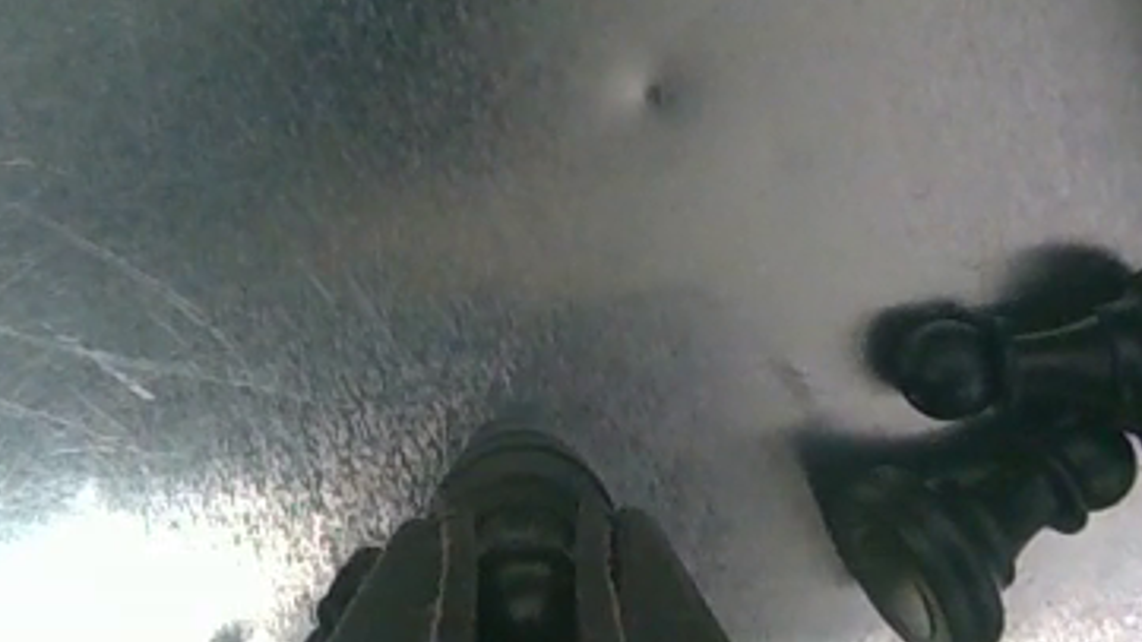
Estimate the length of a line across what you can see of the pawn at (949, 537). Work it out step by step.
Real size ~ 2.0 cm
Opposite edges: (879, 608), (1053, 434)
Size in pixels = sqrt((1053 - 879)**2 + (608 - 434)**2) = 246 px
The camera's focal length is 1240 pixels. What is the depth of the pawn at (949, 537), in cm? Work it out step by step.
Depth = focal length * real size / size in pixels = 1240 * 2.0 / 246 = 10.1 cm
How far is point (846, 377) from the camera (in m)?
0.107
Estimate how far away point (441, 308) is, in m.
0.105
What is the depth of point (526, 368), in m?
0.105
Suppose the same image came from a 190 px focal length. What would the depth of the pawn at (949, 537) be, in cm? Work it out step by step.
Depth = focal length * real size / size in pixels = 190 * 2.0 / 246 = 1.5 cm
